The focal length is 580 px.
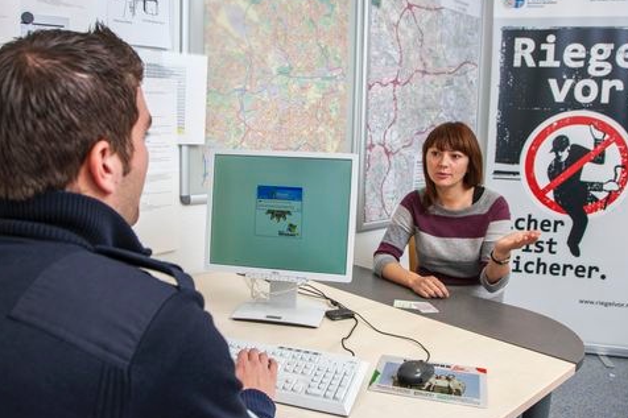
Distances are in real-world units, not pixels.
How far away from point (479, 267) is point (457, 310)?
0.51 meters

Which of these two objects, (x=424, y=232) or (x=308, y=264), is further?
(x=424, y=232)

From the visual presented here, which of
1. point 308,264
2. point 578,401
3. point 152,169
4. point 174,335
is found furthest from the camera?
point 578,401

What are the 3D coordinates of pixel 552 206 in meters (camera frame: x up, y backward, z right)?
(0.02, -3.26, 1.31)

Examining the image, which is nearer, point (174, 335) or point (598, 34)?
point (174, 335)

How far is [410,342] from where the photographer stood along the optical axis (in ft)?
4.99

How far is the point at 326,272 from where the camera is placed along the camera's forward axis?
5.35 feet

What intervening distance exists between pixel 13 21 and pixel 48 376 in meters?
1.33

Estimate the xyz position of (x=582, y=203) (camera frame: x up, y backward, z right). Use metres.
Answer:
(0.03, -3.23, 1.46)

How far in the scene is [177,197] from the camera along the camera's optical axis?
2.09m

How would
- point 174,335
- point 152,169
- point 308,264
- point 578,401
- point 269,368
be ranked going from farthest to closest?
point 578,401 > point 152,169 > point 308,264 > point 269,368 > point 174,335

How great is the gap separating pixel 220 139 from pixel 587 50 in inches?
85.6

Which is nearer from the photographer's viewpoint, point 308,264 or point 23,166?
point 23,166

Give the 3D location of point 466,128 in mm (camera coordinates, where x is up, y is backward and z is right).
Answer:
(319, -2316, 601)

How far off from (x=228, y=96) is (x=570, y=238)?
2.13 m

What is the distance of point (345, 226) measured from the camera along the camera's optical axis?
162cm

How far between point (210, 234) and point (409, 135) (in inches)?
66.0

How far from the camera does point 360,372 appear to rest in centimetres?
126

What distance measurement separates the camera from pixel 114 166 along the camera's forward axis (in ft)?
2.60

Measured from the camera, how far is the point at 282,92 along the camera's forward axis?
7.76 feet

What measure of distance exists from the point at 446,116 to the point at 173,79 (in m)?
1.82

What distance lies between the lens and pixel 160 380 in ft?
2.12

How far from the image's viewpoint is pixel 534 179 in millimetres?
3267
